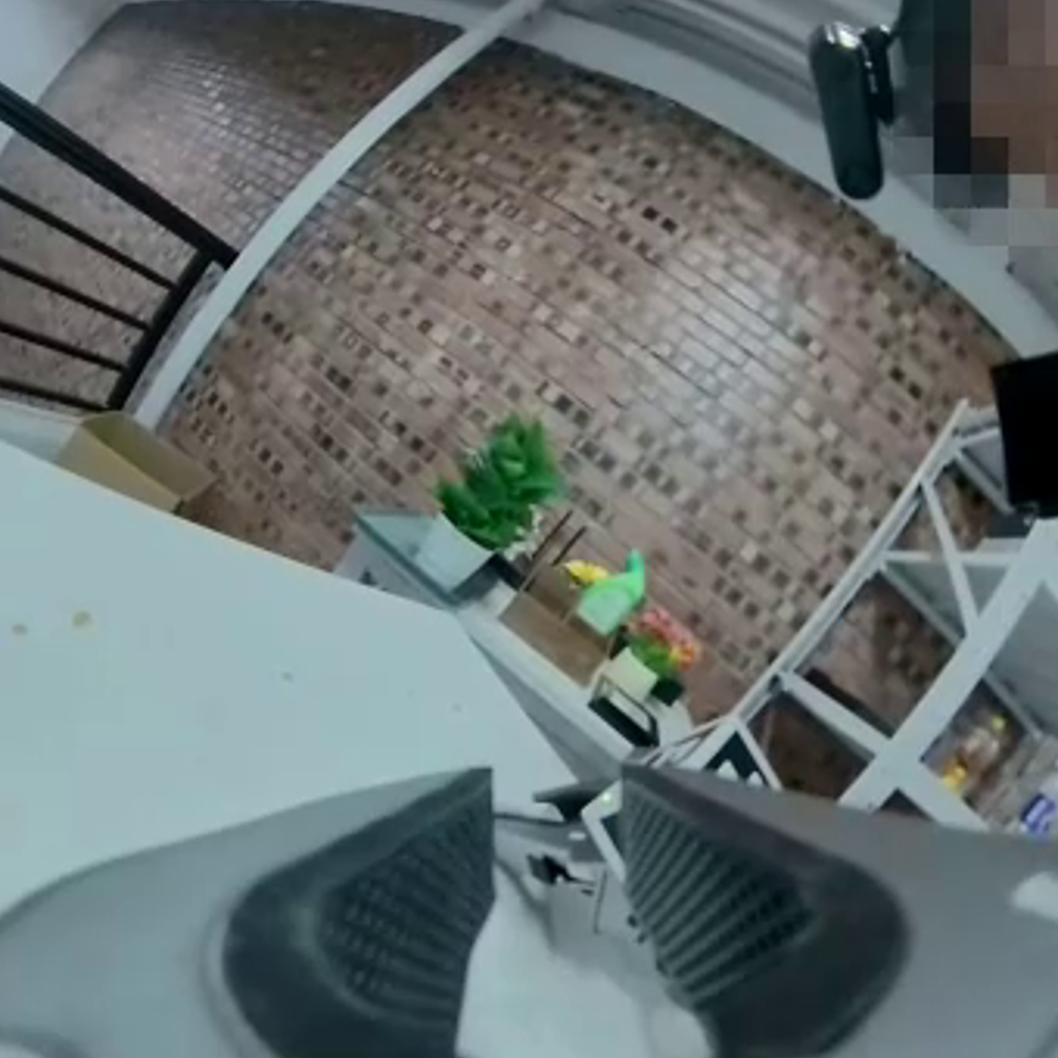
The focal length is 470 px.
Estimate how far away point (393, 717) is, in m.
0.359
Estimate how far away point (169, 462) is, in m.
1.300
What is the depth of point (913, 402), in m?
1.116
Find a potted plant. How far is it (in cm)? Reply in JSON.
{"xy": [496, 496], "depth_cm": 65.1}
